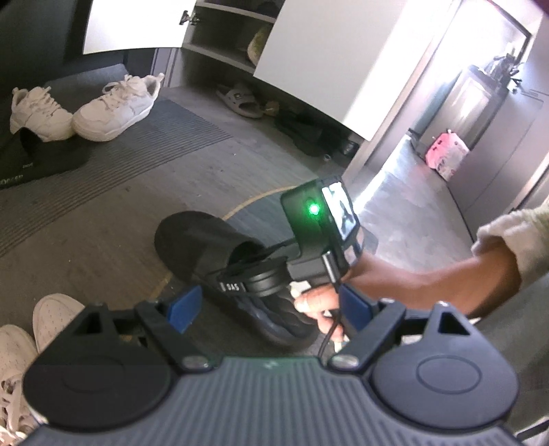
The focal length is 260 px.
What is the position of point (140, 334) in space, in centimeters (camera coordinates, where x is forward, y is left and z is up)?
(7.6, 4.9, -3.9)

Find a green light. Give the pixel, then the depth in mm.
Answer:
(314, 209), 186 mm

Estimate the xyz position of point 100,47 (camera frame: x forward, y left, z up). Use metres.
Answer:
(0.491, 0.539, 0.546)

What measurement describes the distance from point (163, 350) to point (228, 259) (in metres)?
0.245

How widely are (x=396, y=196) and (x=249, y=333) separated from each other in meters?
0.788

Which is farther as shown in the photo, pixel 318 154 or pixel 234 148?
pixel 318 154

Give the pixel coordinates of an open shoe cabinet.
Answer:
[219, 44]

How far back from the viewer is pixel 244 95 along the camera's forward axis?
0.882m

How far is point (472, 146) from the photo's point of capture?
4.031ft

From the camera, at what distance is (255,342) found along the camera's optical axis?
32.9 centimetres

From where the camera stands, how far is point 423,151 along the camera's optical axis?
1.528 meters

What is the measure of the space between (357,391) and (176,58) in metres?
1.082

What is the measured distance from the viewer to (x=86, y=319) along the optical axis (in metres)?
0.067

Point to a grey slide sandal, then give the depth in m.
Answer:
(240, 100), 0.861 m

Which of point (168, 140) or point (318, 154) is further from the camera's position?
point (318, 154)

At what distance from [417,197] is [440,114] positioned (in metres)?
0.953

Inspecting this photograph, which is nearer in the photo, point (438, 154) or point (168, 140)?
point (168, 140)

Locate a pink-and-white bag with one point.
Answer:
(446, 154)

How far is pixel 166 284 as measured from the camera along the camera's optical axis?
337 millimetres

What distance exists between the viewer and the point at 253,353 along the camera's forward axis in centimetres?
31.9

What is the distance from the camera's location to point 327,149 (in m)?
0.851

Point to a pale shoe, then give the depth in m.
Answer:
[255, 42], 0.626 m
